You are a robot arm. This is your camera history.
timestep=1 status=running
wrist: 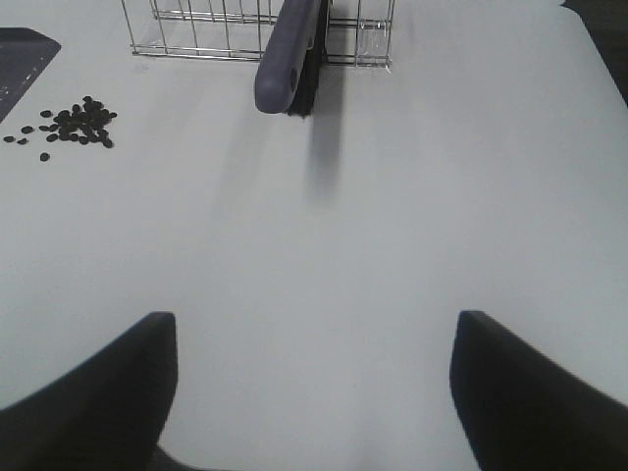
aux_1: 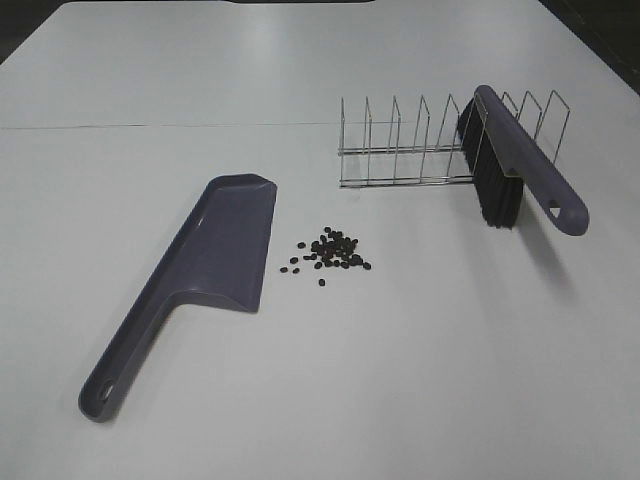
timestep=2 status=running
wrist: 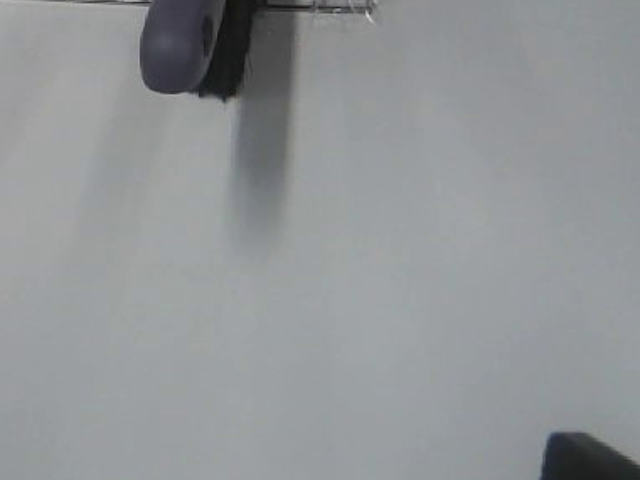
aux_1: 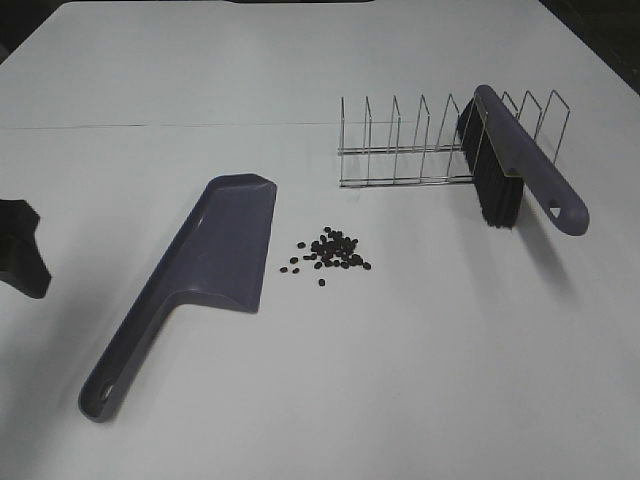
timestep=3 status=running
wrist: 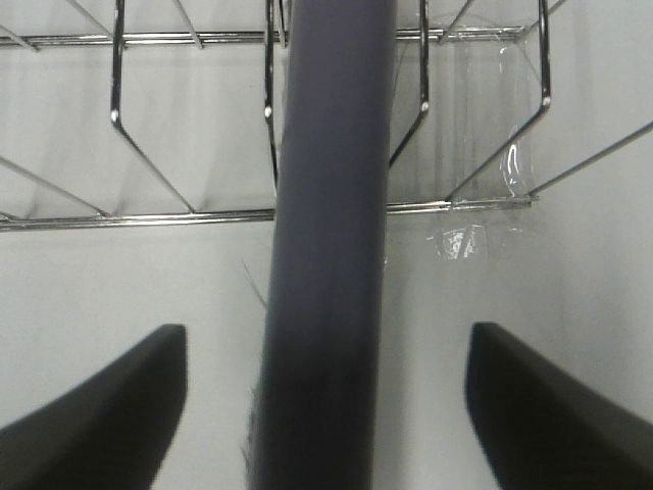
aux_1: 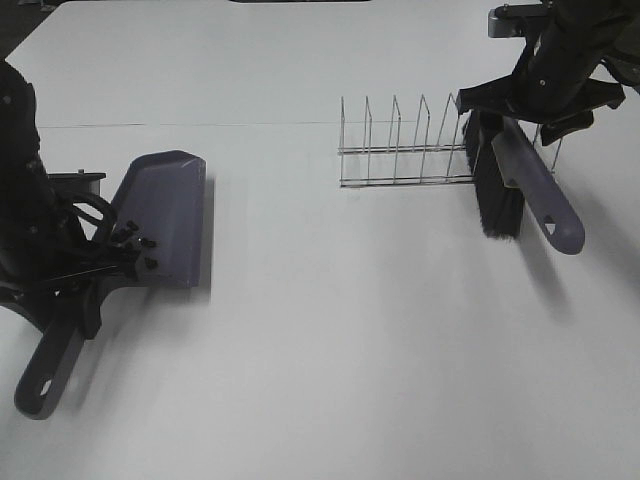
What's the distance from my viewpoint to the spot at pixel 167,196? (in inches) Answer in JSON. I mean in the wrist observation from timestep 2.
{"answer_in": 17.9}
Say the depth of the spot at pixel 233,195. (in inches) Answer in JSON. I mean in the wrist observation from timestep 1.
{"answer_in": 17.3}
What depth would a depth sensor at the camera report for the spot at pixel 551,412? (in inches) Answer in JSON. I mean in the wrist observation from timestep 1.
{"answer_in": 3.1}
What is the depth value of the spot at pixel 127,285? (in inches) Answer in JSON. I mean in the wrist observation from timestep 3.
{"answer_in": 8.7}
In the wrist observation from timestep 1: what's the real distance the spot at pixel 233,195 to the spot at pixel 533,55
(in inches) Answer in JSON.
{"answer_in": 15.8}
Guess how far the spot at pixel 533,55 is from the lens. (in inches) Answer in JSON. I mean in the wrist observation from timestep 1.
{"answer_in": 23.1}
